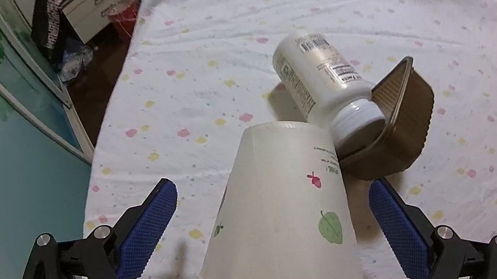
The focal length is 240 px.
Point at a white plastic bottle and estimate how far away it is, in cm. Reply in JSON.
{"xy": [331, 95], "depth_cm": 13.3}
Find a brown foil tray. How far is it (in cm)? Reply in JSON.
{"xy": [402, 95], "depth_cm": 10.4}
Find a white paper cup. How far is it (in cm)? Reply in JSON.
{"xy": [281, 247], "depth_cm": 8.5}
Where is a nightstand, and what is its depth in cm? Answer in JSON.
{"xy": [87, 11], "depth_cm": 117.9}
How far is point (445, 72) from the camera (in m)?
0.196
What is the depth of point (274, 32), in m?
0.229
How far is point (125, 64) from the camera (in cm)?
22.3
